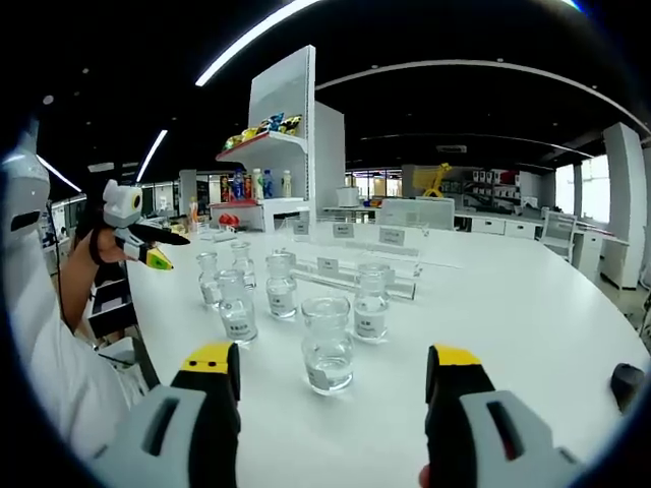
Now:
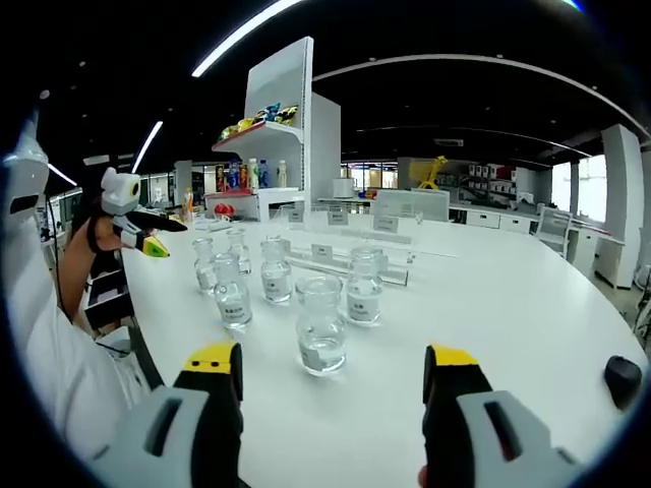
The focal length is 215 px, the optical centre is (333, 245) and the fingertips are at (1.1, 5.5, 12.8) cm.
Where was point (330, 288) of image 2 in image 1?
[336, 310]
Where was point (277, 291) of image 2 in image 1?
[282, 307]
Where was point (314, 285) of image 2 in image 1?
[321, 306]
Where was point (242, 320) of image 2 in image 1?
[247, 337]
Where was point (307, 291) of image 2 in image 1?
[314, 313]
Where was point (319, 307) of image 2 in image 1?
[326, 330]
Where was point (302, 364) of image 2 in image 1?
[309, 383]
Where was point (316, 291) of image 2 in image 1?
[323, 313]
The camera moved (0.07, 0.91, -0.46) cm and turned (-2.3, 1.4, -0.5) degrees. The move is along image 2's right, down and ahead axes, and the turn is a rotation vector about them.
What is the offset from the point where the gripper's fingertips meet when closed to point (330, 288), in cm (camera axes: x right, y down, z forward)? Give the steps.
In image 1: (336, 310)
Lens distortion: small
With the camera's turn undone = (336, 310) rotated by (2.3, -1.4, 0.5) degrees = (330, 301)
Parallax in y = 301 - 288 = 13 px
Pixels from centre = 301 - 245 = 56 px
Depth = (focal length * move down - pixels from centre * move ahead) / parallax = (215 * 0.91 - 56 * (-0.46)) / 13 = (195.65 - (-25.76)) / 13 = 221.41 / 13 = 17.0 cm
Right of the camera = (x - centre x) * depth / focal length = (330 - 333) * 17.0 / 215 = -0.2 cm
Down from the camera = (y - centre y) * depth / focal length = (288 - 245) * 17.0 / 215 = 3.4 cm
Offset = (right, down, depth) - fingertips = (-0.2, 3.4, 17.0) - (1.1, 5.5, 12.8) = (-1.3, -2.1, 4.2) cm
Between the fingers? no
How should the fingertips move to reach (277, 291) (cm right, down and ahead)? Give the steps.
In image 1: (282, 307)
Lens distortion: small
With the camera's turn undone = (282, 307) rotated by (2.3, -1.4, 0.5) degrees = (276, 298)
Parallax in y = 298 - 291 = 7 px, too small to triangulate
Depth ~ 30.2 cm
Right of the camera ~ -8.2 cm
Down from the camera ~ 6.7 cm
Offset = (right, down, depth) - fingertips = (-8.2, 6.7, 30.2) - (1.1, 5.5, 12.8) = (-9.3, 1.2, 17.4) cm
Between the fingers? no
